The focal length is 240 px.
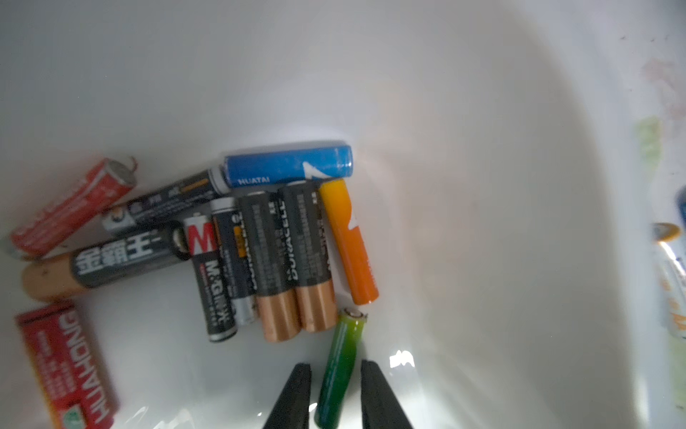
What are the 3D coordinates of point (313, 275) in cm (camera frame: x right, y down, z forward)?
(-0.8, 1.5, 7.9)

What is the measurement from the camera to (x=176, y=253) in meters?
0.081

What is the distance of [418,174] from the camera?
0.088 metres

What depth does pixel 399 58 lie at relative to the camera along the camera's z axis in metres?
0.083

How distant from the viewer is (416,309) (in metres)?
0.094

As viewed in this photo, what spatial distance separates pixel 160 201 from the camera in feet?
0.265

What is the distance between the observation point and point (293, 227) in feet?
0.258

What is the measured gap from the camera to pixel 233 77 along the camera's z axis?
0.268 ft

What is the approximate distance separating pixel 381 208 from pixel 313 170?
2.8 cm

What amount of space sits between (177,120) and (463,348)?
133 millimetres

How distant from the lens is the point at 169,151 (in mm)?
82

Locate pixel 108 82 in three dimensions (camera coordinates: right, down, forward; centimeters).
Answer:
(-7.5, -4.5, 7.9)

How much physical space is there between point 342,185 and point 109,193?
0.243 ft

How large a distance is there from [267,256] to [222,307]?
2.3 cm

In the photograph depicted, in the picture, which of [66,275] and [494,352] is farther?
[494,352]
